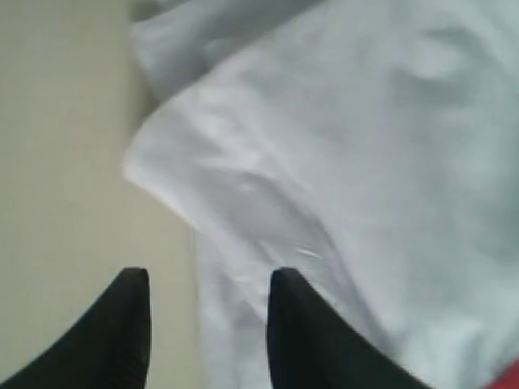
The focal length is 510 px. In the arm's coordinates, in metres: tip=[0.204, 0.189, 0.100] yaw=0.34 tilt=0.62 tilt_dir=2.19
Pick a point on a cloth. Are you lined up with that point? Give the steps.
Cloth: at (353, 147)
Where the gripper would land if lowered straight down: (256, 298)
Offset right in the image ≈ 0.045 m
Offset up in the image ≈ 0.067 m
Image right, in the arm's axes = (cos(yaw), sin(yaw)) = (cos(0.34), sin(0.34)) = (0.943, 0.333)
Image up, in the arm's axes = (-sin(yaw), cos(yaw)) = (-0.333, 0.943)
Move = offset right × image right + offset up × image up = 0.045 × (0.943, 0.333) + 0.067 × (-0.333, 0.943) = (0.020, 0.078) m
Goal = tip + move = (0.204, 0.189) + (0.020, 0.078) = (0.224, 0.267) m
Distance to move = √(0.020² + 0.078²) = 0.081 m
Lined up (within 0.02 m)? 0.081 ≥ 0.02, so no
